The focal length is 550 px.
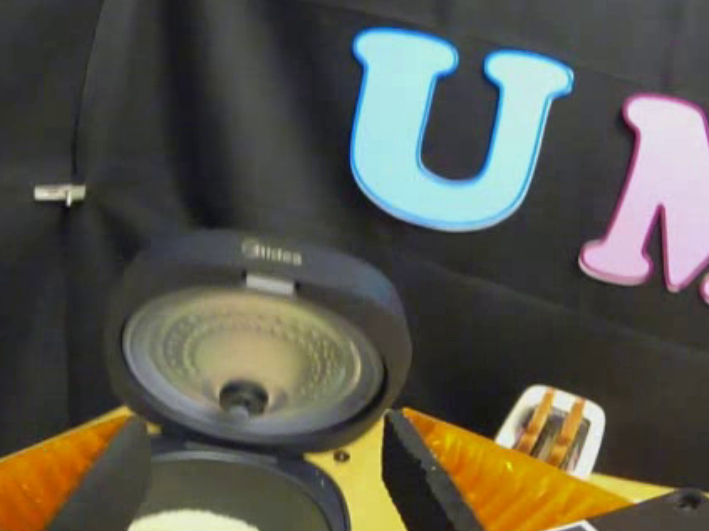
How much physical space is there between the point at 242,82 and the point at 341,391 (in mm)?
632

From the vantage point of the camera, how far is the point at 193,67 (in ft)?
2.777

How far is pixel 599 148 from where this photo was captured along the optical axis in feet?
2.271

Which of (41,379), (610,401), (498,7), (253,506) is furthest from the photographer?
(41,379)

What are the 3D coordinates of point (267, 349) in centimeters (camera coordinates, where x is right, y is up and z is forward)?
(-6.4, -7.4, 40.2)

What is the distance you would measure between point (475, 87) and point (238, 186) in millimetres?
422

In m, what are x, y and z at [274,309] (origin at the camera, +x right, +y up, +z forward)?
(-0.054, -0.034, 0.361)

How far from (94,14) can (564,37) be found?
2.706 ft

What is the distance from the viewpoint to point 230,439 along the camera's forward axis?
45.2 centimetres

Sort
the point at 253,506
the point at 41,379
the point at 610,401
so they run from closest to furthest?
1. the point at 253,506
2. the point at 610,401
3. the point at 41,379

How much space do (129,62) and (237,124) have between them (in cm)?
27.4

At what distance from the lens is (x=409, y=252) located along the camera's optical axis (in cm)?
81.6

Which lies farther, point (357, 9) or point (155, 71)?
point (155, 71)

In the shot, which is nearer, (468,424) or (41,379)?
(468,424)

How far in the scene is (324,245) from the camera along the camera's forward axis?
85.8cm

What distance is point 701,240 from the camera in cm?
66.7

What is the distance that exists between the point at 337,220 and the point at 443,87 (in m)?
0.285

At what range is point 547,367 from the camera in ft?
2.579

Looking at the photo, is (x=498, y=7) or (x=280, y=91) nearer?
(x=498, y=7)

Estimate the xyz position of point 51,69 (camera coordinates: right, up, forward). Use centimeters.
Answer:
(-53.4, 38.3, 77.7)

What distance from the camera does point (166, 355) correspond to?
0.414m

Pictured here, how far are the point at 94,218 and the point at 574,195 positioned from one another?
85.2 cm

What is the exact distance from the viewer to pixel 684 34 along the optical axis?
602 millimetres
